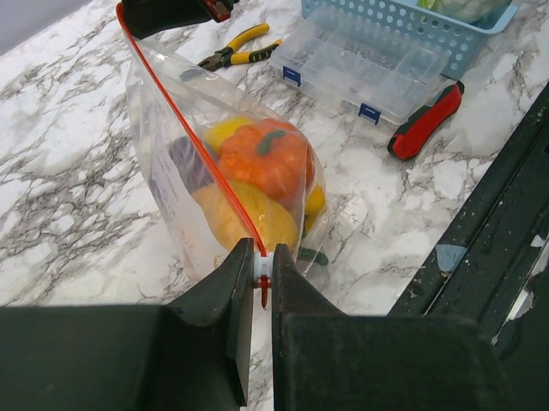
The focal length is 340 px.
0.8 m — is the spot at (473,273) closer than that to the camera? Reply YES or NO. YES
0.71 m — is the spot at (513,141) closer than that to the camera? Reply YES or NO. YES
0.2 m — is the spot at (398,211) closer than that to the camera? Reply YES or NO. NO
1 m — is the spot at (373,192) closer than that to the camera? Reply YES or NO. YES
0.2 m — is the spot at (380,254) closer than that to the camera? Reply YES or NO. NO
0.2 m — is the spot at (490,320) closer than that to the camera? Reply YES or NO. NO
